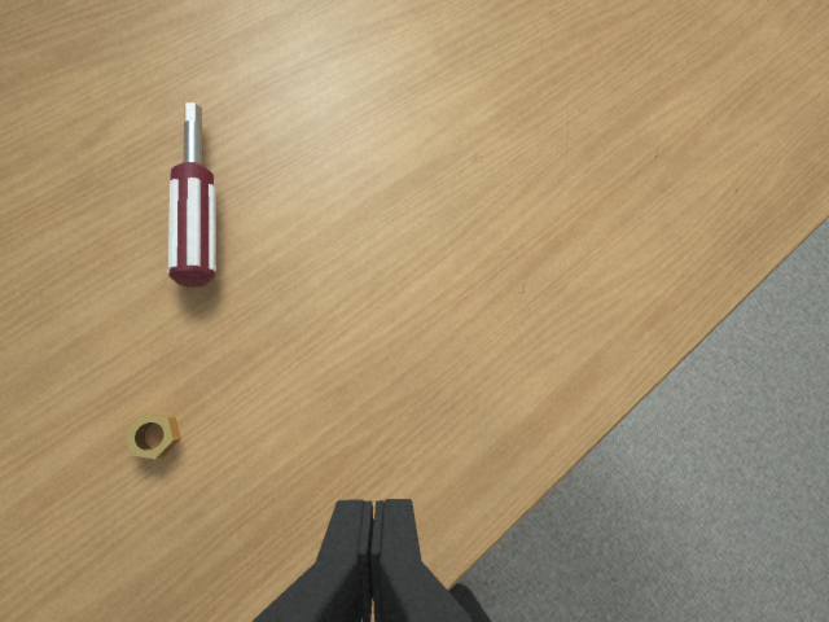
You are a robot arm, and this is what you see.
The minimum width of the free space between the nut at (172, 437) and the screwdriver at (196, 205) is 2.1 inches.
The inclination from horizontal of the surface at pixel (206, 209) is 53°.
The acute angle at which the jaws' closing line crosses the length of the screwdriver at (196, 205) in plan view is 85°.
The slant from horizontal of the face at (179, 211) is 7°.
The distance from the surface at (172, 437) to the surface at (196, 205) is 3.8 inches.
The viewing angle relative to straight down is 15°.
